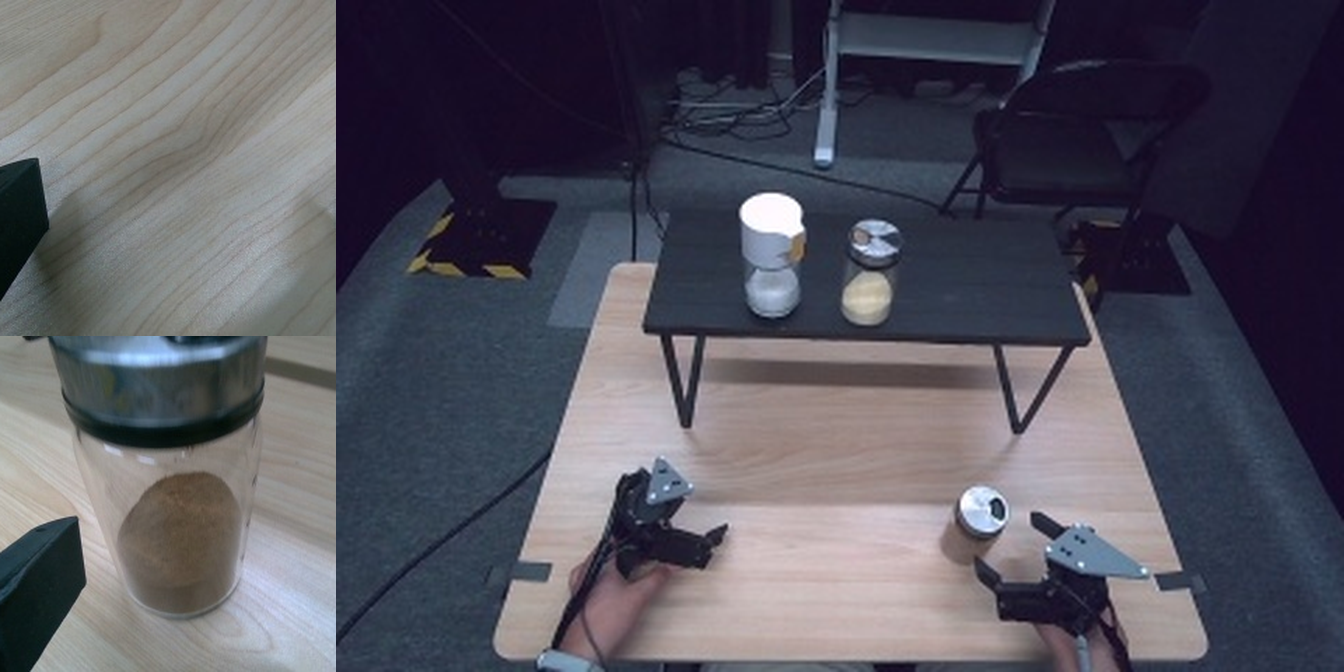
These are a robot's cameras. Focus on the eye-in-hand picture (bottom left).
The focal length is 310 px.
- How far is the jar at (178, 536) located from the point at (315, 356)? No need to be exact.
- 32 cm
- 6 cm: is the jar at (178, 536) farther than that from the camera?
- yes
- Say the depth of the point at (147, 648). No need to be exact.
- 12 cm
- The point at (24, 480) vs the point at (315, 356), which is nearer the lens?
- the point at (24, 480)
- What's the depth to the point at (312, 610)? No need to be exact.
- 12 cm
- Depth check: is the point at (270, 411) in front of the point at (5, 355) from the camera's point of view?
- yes
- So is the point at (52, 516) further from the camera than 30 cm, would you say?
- no
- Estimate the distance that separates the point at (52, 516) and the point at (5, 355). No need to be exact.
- 28 cm
